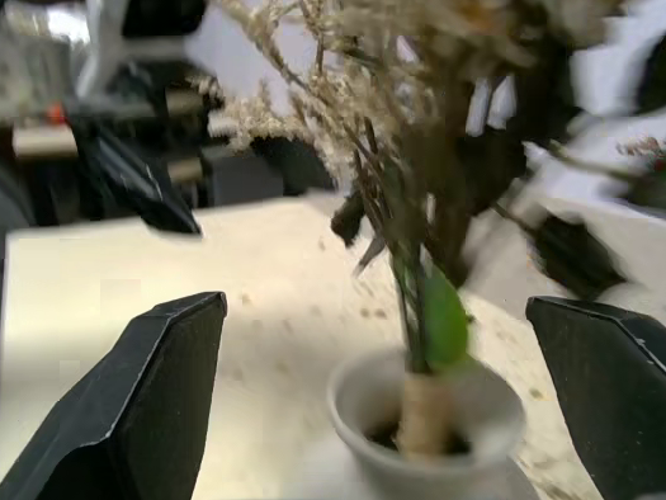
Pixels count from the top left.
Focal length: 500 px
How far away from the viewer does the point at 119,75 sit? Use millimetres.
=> 216 millimetres
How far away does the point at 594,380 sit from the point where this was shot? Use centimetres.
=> 8.1 centimetres
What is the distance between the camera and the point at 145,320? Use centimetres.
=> 7.8 centimetres
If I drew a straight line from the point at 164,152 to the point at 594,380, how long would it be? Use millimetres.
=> 198 millimetres
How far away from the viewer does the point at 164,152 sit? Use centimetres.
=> 22.6 centimetres
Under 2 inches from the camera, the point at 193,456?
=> no
